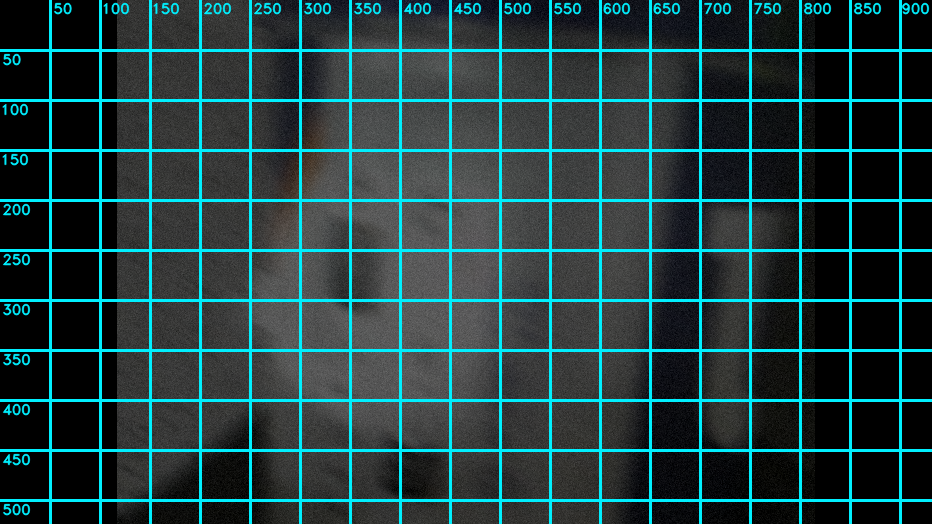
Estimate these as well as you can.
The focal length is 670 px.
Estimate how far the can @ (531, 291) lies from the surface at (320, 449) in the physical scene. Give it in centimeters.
3.1 cm

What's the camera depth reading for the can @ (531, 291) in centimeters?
7.0 cm

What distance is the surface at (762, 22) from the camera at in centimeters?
6.9 cm

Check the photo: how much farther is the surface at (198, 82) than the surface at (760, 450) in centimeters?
7.7 cm

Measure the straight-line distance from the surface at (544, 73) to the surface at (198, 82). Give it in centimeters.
12.3 cm

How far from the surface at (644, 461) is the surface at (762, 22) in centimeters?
4.9 cm

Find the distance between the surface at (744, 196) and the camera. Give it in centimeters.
7.4 cm

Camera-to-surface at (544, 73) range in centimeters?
6.7 cm

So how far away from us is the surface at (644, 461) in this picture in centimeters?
7.7 cm

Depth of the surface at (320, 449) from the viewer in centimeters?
7.8 cm

